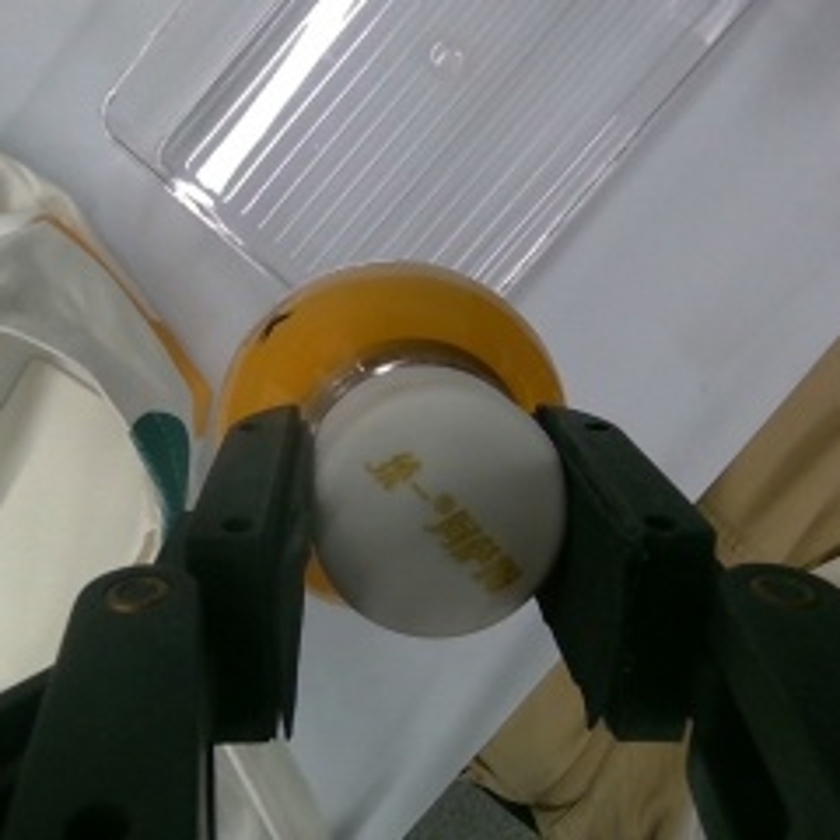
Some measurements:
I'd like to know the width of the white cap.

Around 2.9 cm across.

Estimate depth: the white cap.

Estimated at 8.9 cm.

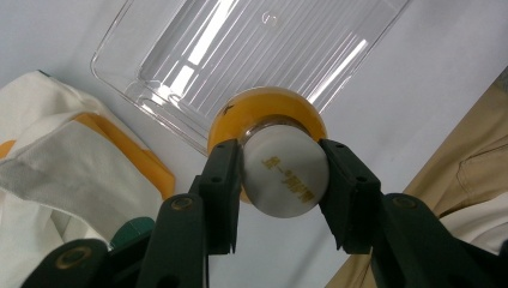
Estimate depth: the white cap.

Estimated at 9.0 cm.

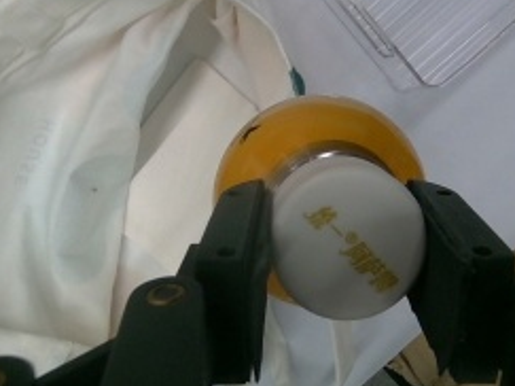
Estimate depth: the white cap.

Estimated at 8.9 cm.

